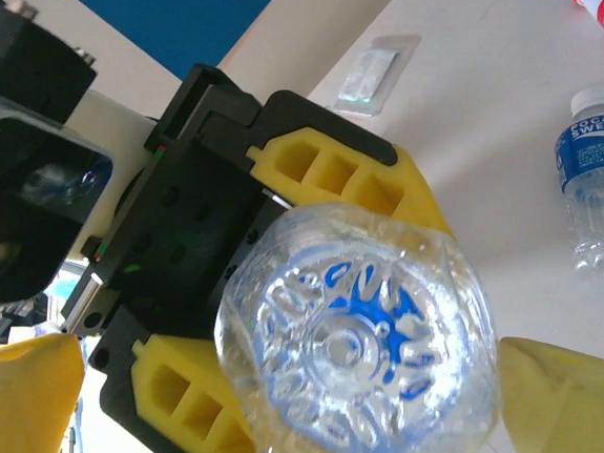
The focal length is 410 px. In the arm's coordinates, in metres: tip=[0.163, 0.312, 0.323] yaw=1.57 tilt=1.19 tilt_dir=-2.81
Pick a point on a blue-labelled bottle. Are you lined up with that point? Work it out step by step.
Blue-labelled bottle: pixel (588, 147)
Going straight down, the gripper lands at: (556, 449)
Offset right in the picture ~ 0.095 m
Offset up in the picture ~ 0.189 m
Picture right, in the arm's axes = (cos(yaw), sin(yaw)) = (cos(1.57), sin(1.57)) = (0.001, 1.000)
Picture up, in the arm's axes = (-sin(yaw), cos(yaw)) = (-1.000, 0.001)
Move = offset right * picture right + offset up * picture up = 0.095 * (0.001, 1.000) + 0.189 * (-1.000, 0.001) = (-0.189, 0.095) m
Goal = tip + move = (0.163, 0.312) + (-0.189, 0.095) = (-0.026, 0.407) m
Distance to move = sqrt((-0.189)**2 + 0.095**2) = 0.212 m
Lined up (within 0.02 m)? 0.212 >= 0.02, so no
